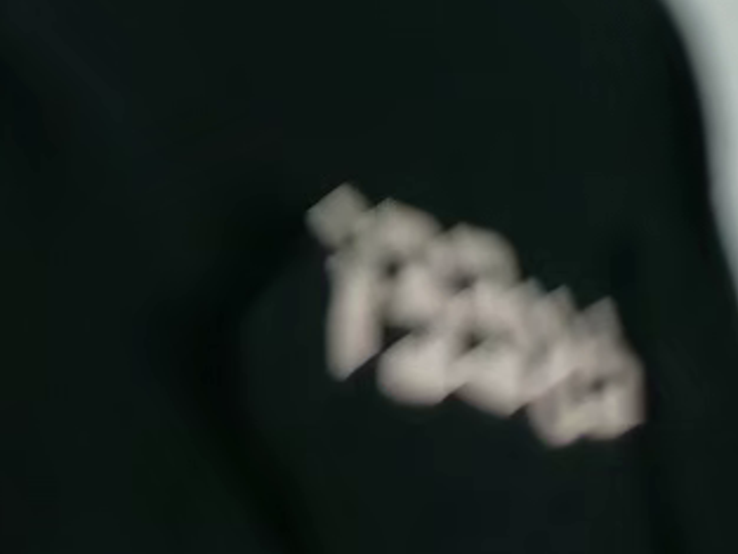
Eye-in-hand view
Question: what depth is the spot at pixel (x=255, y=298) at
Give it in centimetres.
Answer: 33.9 cm

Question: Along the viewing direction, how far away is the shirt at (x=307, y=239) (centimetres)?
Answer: 36.7 cm

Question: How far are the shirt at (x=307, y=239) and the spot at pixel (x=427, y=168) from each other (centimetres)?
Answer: 8.6 cm

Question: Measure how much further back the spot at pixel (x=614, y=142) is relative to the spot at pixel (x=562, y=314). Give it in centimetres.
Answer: 10.6 cm

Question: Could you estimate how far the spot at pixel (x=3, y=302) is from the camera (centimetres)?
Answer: 27.0 cm

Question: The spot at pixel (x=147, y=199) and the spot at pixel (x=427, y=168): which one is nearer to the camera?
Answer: the spot at pixel (x=147, y=199)

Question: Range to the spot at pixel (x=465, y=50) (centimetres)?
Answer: 50.2 cm

